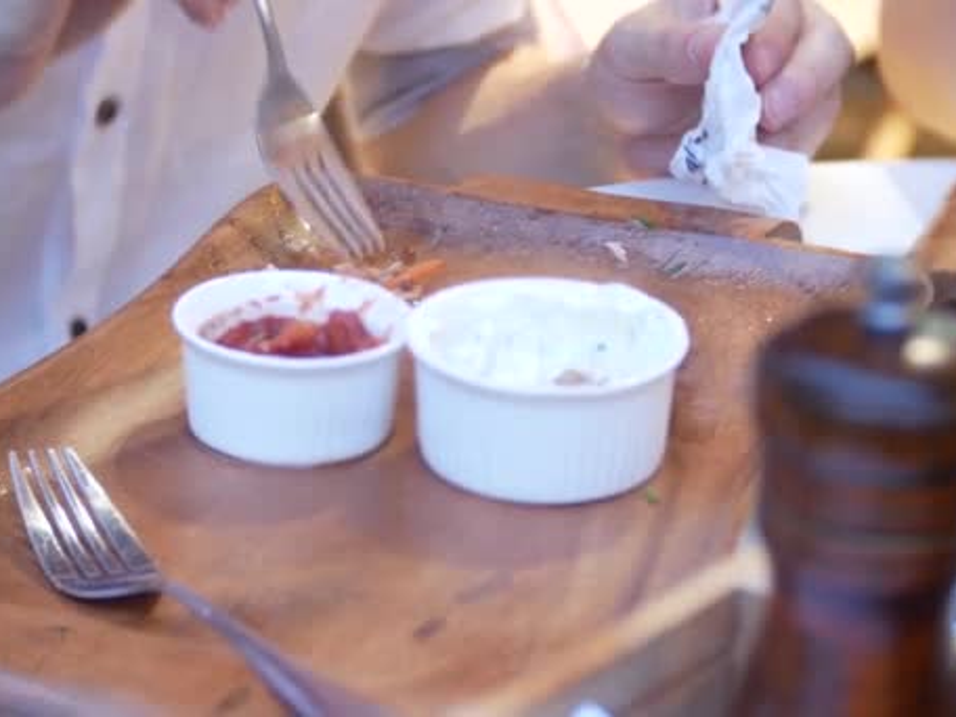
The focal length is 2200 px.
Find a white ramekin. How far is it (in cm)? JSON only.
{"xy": [541, 414], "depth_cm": 61.7}
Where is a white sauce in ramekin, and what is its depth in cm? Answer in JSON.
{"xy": [552, 336], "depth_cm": 65.3}
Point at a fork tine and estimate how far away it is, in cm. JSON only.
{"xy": [38, 525], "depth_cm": 60.6}
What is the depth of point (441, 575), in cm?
59.4
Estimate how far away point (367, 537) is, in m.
0.611
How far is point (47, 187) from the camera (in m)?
0.814
